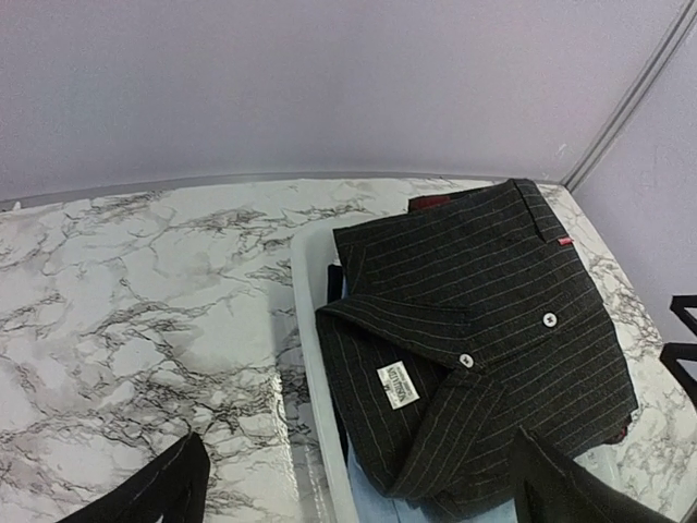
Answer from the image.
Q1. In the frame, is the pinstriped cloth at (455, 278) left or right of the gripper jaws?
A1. right

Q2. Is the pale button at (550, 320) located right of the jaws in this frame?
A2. Yep

